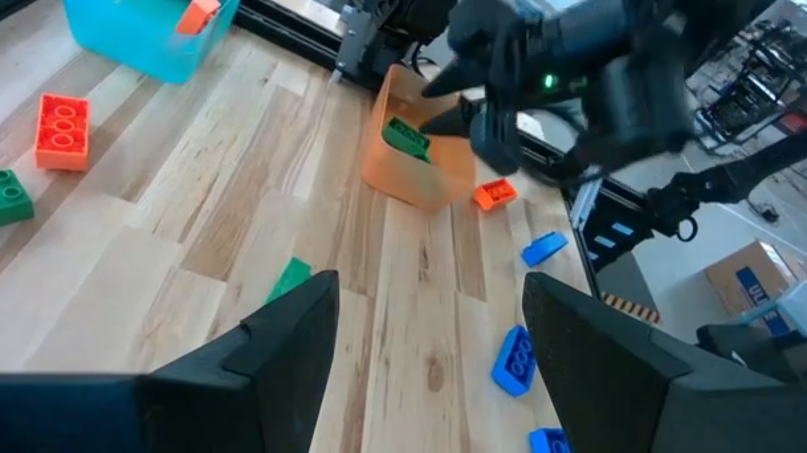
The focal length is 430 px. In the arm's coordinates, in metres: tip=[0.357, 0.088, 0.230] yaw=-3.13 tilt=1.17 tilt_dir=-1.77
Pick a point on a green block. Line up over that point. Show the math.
Green block: at (1, 199)
Going straight down, the gripper lands: below the picture
Offset right in the picture ≈ -0.206 m
Offset up in the picture ≈ 0.149 m
Picture right, in the arm's axes = (cos(yaw), sin(yaw)) = (cos(-3.13), sin(-3.13)) = (-1.000, -0.012)
Picture up, in the arm's axes = (-sin(yaw), cos(yaw)) = (0.012, -1.000)
Move = offset right * picture right + offset up * picture up = -0.206 * (-1.000, -0.012) + 0.149 * (0.012, -1.000) = (0.208, -0.147) m
Target = tip + move = (0.357, 0.088) + (0.208, -0.147) = (0.565, -0.059) m
Length of the move = sqrt(0.208^2 + (-0.147)^2) = 0.255 m
Lined up before the move (within 0.02 m)? 0.255 >= 0.02, so no
